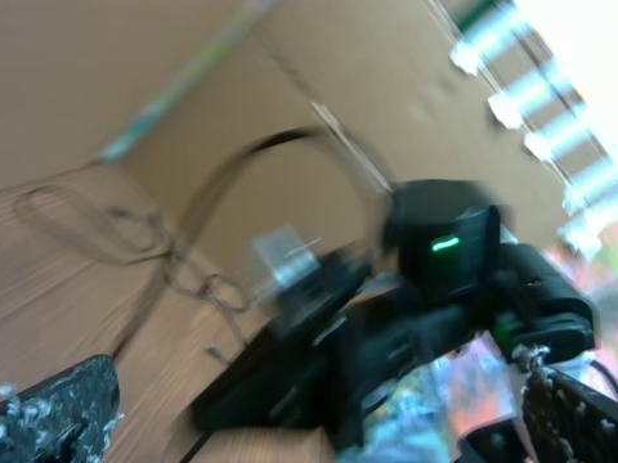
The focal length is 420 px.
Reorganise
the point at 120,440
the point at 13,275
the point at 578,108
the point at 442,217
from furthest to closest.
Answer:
the point at 578,108
the point at 13,275
the point at 120,440
the point at 442,217

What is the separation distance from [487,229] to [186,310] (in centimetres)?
69.8

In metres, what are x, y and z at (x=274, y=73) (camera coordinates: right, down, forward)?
(-0.072, -0.334, 0.890)

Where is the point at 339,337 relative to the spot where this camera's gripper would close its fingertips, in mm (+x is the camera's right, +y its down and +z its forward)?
(15, 29, 153)

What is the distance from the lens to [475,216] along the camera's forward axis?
24.5 centimetres

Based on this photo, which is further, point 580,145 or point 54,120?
point 580,145

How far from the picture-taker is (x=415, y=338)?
0.27m

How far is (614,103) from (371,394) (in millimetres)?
927

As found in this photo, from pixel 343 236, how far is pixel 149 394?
1.710ft

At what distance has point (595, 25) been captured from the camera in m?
0.81

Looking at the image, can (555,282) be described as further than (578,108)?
No

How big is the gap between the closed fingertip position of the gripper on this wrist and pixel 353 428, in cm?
17.0

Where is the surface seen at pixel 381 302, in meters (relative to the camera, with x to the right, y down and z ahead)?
(0.047, 0.046, 0.271)

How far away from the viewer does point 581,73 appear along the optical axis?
0.83 m

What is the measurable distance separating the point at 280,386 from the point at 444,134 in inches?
30.55

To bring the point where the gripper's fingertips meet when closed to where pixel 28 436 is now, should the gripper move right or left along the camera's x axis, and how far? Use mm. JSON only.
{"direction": "left", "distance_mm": 49}

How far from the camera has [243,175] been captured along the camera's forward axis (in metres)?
0.96

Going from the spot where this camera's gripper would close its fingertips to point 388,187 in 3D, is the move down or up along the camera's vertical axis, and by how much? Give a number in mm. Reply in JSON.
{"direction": "up", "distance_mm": 130}

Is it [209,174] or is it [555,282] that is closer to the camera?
[555,282]

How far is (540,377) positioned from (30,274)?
705 millimetres

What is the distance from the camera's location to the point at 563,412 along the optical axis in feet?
0.25

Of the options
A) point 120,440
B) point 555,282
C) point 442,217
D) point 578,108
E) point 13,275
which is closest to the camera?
point 442,217

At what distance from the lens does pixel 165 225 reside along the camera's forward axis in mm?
976

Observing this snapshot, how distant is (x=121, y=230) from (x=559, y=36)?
3.156 ft

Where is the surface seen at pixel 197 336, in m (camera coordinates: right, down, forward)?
(-0.214, 0.202, 0.814)

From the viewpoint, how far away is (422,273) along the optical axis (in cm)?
25.5

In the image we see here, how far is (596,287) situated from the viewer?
993 mm
